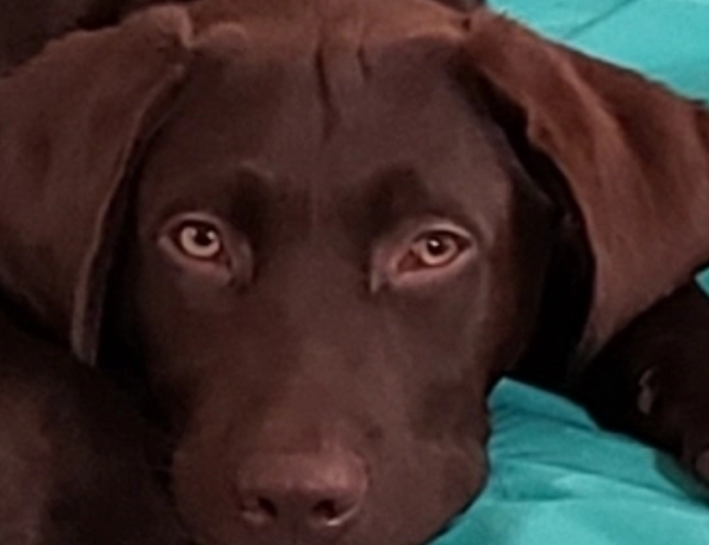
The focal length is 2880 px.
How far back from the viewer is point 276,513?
4.73 feet

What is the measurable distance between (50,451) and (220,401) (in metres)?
0.09

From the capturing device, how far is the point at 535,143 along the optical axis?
5.17 ft

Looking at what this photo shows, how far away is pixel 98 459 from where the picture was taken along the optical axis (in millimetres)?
1487

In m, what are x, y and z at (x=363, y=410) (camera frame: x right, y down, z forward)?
(0.00, 0.07, 1.48)

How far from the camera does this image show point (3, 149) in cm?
160

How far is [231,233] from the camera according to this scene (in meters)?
1.54

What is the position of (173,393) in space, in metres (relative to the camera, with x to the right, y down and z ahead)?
(-0.10, 0.07, 1.56)

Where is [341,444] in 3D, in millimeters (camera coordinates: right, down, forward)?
(-7, 86, 1450)

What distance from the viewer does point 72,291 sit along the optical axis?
62.4 inches

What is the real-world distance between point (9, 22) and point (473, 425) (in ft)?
1.56

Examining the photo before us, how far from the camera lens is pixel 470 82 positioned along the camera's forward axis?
5.29 feet

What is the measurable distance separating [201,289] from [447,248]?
134 millimetres

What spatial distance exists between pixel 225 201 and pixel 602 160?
0.21 meters

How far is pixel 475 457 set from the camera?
156 centimetres

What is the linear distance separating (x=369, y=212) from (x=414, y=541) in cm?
18

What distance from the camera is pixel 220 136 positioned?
1.56 meters

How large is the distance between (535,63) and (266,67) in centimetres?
15
